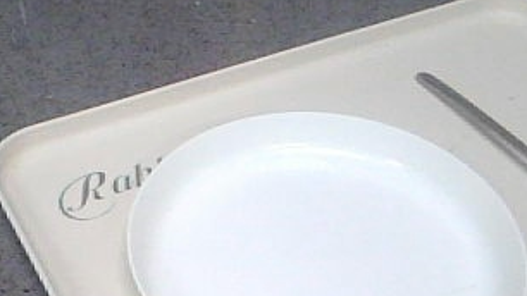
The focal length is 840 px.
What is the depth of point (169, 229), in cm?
41.3
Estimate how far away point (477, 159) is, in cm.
46.0
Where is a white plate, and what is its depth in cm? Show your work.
Location: (298, 236)
Opposite edges: (127, 250), (526, 264)
Span in the image = √((526 − 127)² + (264 − 250)²) = 399 px
Actual span ≈ 18.3 cm
Distance = focal length × actual span / span in the image = 840 × 18.3 / 399 = 38.5 cm
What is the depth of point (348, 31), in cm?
54.9
